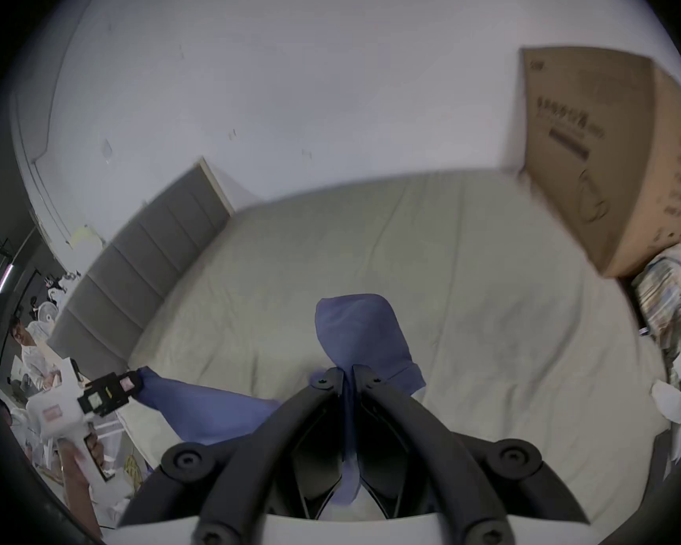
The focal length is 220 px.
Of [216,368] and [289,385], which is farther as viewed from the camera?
[216,368]

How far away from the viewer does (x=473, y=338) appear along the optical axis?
328mm

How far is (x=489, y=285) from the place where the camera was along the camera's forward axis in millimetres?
383

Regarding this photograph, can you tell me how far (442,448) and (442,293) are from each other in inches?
15.95

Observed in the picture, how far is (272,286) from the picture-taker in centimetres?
59.3

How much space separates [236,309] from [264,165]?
725 millimetres

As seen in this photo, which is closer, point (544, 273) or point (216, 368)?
point (544, 273)

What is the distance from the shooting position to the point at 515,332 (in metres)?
0.302

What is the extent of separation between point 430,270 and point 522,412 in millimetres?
335

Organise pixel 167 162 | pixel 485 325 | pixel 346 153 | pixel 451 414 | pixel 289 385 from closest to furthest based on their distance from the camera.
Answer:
pixel 451 414 → pixel 485 325 → pixel 289 385 → pixel 346 153 → pixel 167 162

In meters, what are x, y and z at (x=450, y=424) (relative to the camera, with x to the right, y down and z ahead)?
(0.156, 0.220, 0.249)

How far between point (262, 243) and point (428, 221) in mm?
568

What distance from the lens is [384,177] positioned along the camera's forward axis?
87.4 cm

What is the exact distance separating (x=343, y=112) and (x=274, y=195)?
0.540m

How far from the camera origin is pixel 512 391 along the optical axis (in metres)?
0.242

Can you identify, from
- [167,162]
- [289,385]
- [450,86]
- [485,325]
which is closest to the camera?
[485,325]

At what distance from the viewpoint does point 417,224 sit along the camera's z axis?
58.5 centimetres

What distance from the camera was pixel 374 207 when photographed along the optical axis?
72.0cm

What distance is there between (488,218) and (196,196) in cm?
125.3

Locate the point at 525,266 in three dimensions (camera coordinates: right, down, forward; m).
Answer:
(0.398, -0.012, 0.375)

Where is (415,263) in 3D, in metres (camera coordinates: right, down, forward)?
(0.170, -0.020, 0.489)

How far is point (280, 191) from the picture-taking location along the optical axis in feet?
3.447

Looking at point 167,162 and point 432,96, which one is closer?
point 432,96
